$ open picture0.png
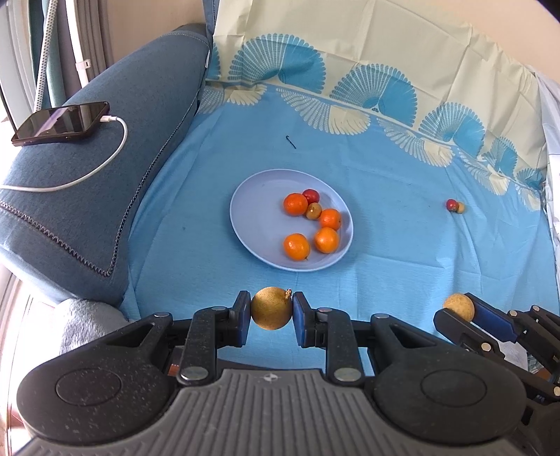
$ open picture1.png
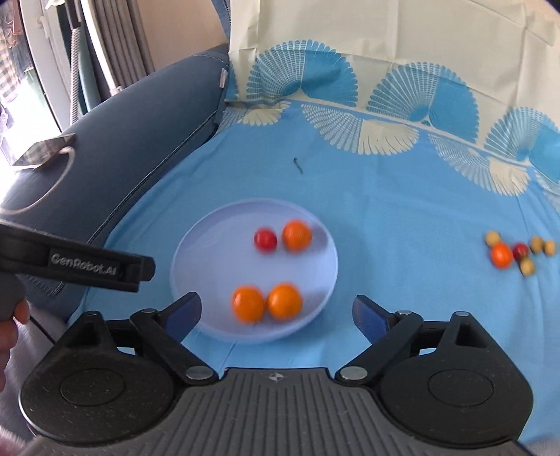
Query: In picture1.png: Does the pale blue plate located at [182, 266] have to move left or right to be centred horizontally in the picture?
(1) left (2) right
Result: 2
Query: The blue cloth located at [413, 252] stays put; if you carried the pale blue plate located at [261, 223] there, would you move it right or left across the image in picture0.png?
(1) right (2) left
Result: 1
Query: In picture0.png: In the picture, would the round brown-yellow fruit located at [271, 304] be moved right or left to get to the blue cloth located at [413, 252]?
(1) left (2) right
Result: 2
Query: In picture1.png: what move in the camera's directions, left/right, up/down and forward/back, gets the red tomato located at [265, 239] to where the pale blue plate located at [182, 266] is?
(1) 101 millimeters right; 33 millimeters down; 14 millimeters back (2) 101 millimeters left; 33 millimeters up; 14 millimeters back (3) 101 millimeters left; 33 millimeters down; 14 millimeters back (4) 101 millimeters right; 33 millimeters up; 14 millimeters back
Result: 3
